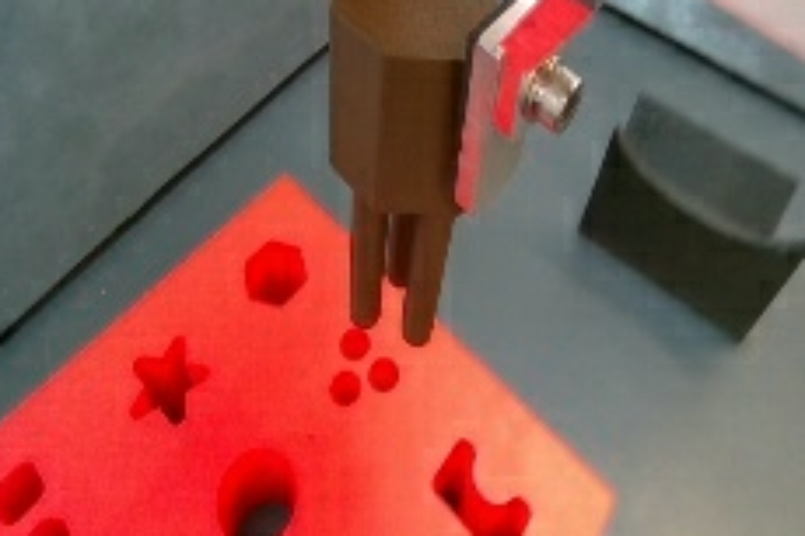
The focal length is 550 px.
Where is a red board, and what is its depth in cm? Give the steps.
Location: (232, 474)
Endpoints: (1, 425), (544, 425)
Apparent size = 544 − 1 = 543 px
True size ≈ 25.8 cm
Distance = focal length × true size ÷ apparent size = 550 × 25.8 ÷ 543 = 26.1 cm
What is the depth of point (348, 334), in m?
0.292
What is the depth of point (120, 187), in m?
0.372
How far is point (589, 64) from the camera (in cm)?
51.0
